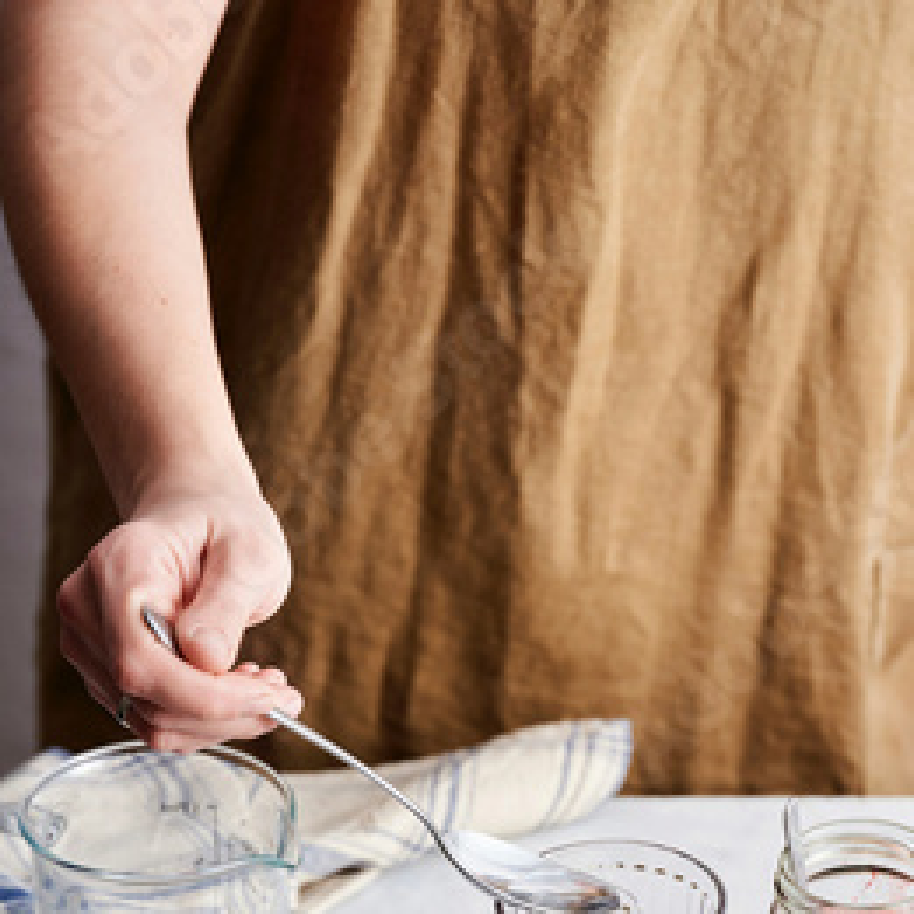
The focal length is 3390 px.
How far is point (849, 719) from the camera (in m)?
1.683
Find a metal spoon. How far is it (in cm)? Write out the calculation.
Pixel: (457, 842)
Edges: (145, 625), (618, 908)
Size in pixels = √((618 − 145)² + (908 − 625)²) = 551 px
Real size ≈ 20.8 cm
Distance from the camera = focal length × real size / size in pixels = 3390 × 20.8 / 551 = 128.0 cm
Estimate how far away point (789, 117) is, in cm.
152.1
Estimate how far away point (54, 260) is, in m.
1.361
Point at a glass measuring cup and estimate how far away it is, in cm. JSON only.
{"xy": [162, 912], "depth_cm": 124.6}
